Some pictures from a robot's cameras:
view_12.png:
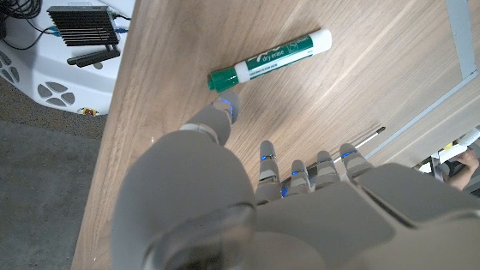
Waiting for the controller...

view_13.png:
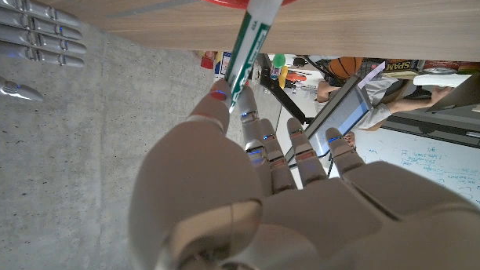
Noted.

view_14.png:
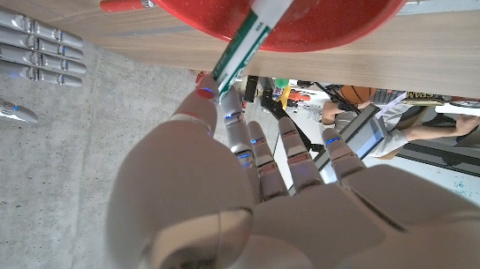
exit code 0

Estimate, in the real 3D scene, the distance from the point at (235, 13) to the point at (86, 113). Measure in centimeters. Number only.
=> 81
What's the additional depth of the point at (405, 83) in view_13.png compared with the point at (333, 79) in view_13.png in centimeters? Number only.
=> 46
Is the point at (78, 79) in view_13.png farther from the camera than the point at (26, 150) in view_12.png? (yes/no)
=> no
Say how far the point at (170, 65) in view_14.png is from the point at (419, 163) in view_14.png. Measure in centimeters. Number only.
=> 183
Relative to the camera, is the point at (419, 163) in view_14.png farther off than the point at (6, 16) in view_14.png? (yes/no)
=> yes
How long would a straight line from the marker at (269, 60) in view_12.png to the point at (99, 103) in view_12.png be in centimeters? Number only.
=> 78
